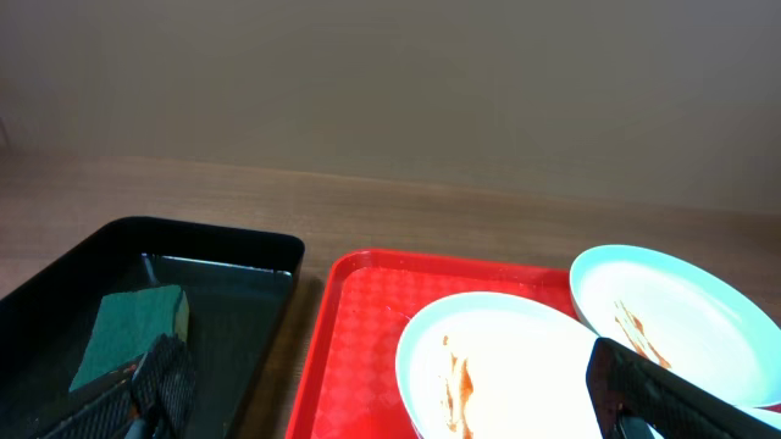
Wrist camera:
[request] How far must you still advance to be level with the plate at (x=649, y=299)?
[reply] 9.7 inches
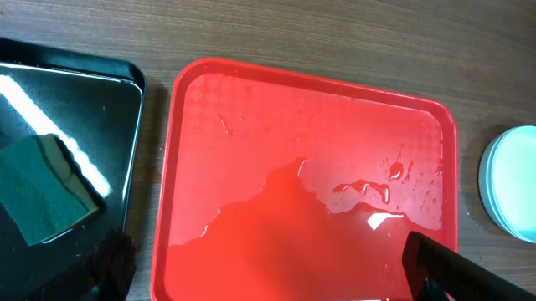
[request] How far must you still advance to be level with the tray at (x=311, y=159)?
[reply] 9.4 inches
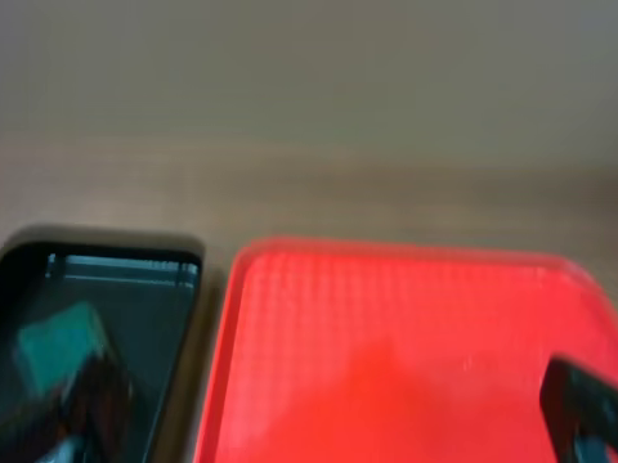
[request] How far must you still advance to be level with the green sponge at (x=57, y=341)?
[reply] 7.3 inches
